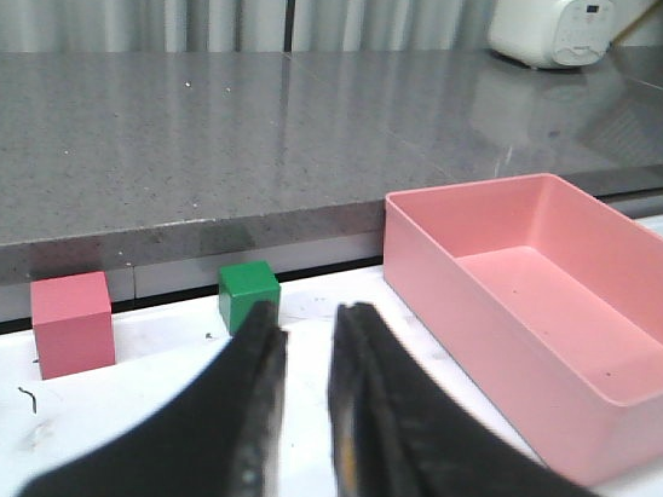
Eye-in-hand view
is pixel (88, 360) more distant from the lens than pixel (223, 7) no
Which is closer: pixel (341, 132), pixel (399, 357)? pixel (399, 357)
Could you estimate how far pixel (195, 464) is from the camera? roughly 6.5 centimetres
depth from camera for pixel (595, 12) roughly 115.4 centimetres
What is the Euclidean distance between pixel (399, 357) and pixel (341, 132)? roughly 72.5 centimetres
